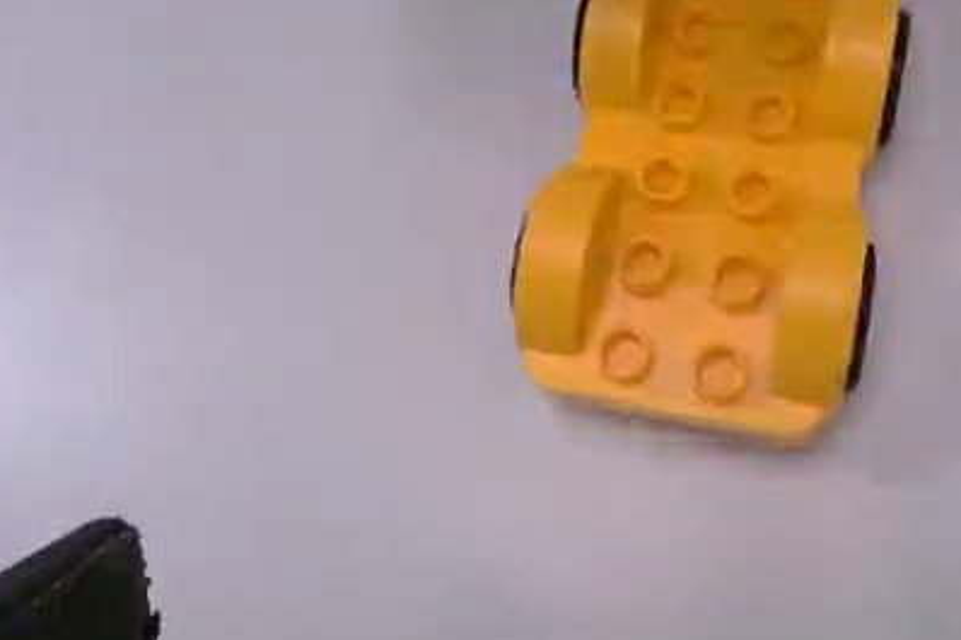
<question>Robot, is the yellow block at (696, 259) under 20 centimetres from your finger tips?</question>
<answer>Yep</answer>
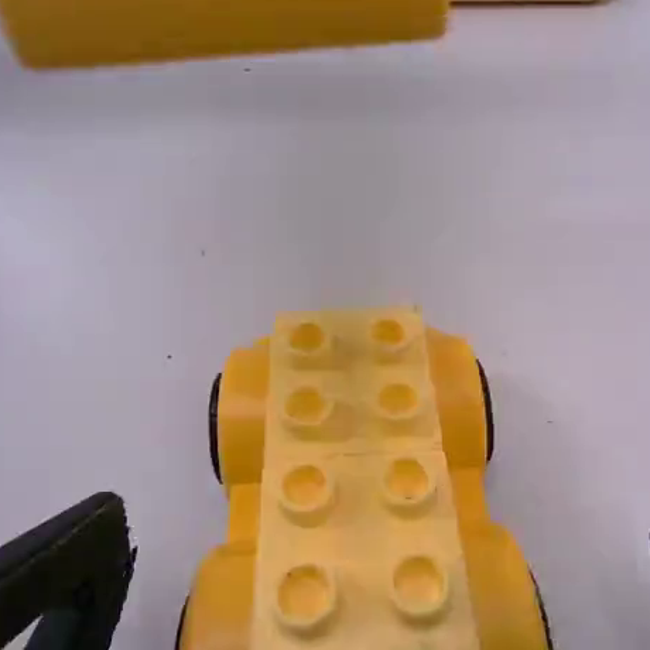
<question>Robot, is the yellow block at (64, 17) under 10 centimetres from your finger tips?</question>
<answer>Yep</answer>
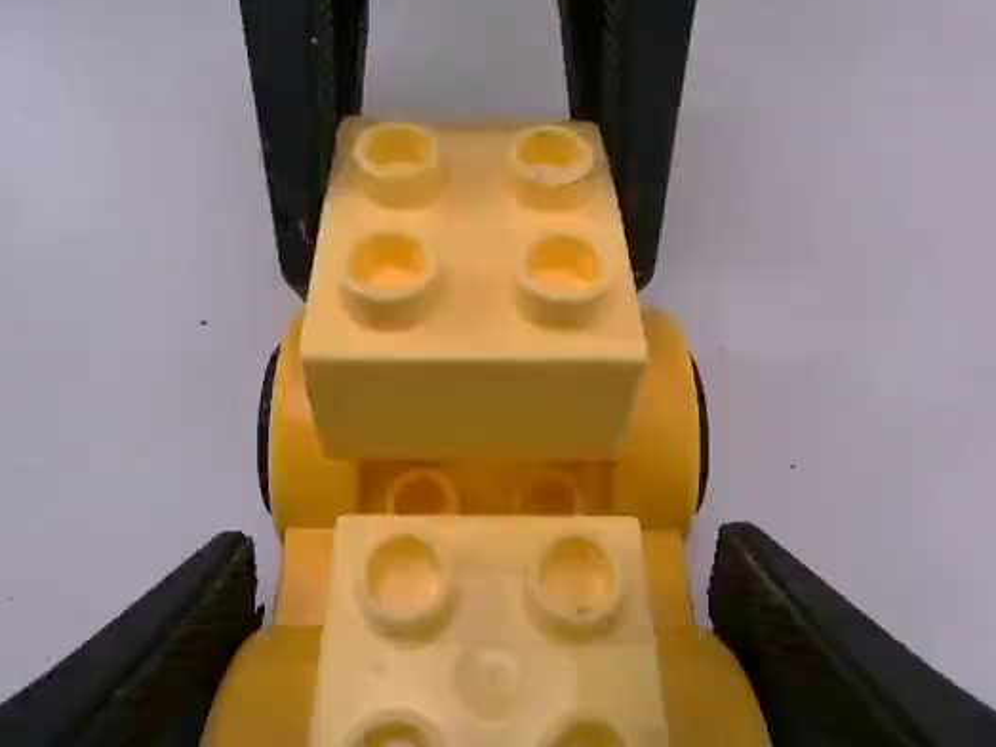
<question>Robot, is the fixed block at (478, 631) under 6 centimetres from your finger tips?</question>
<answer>Yep</answer>
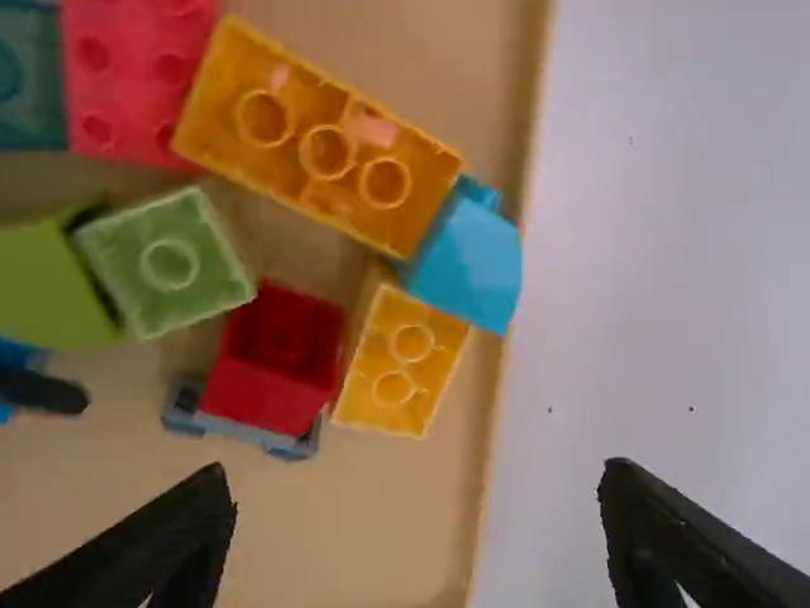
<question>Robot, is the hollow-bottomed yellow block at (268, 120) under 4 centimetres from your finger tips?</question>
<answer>Nope</answer>
